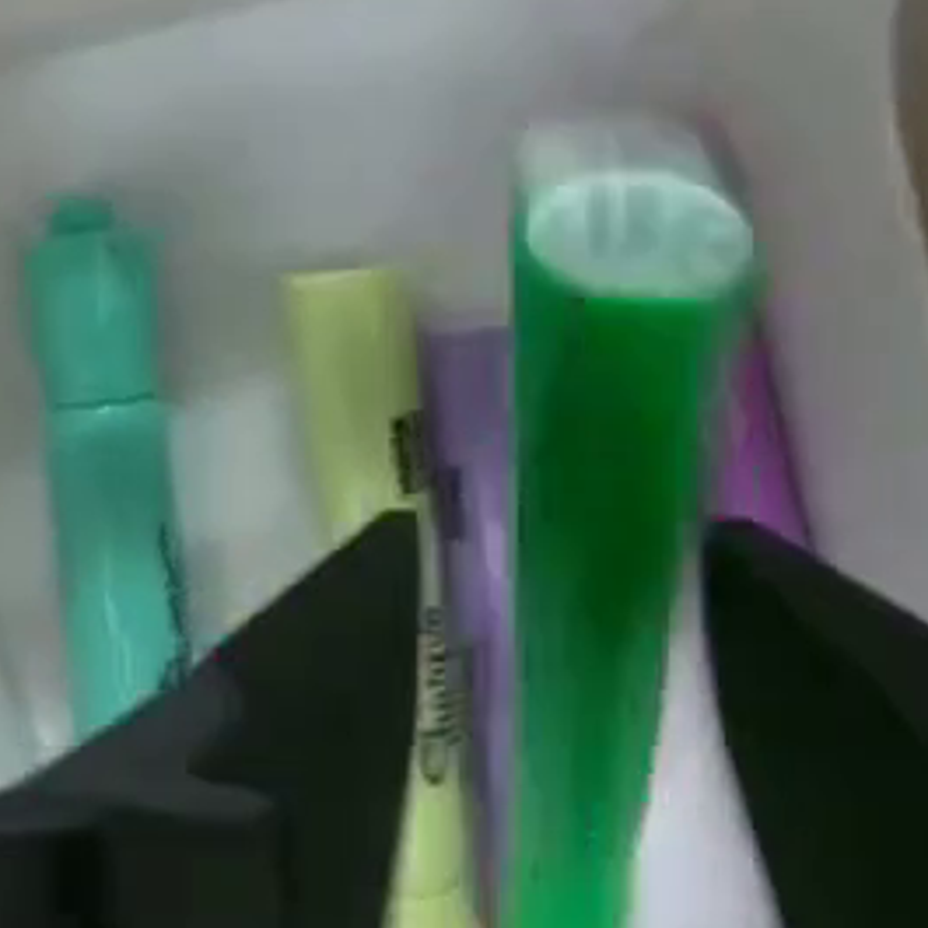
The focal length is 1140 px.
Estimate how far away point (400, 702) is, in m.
0.088
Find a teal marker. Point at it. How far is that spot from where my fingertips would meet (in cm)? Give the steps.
Where the fingertips would meet: at (585, 575), depth ≈ 11.0 cm
Teal marker: at (89, 267), depth ≈ 15.3 cm
Ahead = object depth - fingertip depth = 15.3 - 11.0 = 4.3 cm
Right of the fingertips ≈ -6.3 cm
Down from the fingertips ≈ -3.4 cm
Straight-line distance = √(ahead² + right² + down²) = √(4.3² + (-6.3)² + (-3.4)²) = 8.4 cm
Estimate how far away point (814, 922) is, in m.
0.082
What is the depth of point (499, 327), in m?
0.175
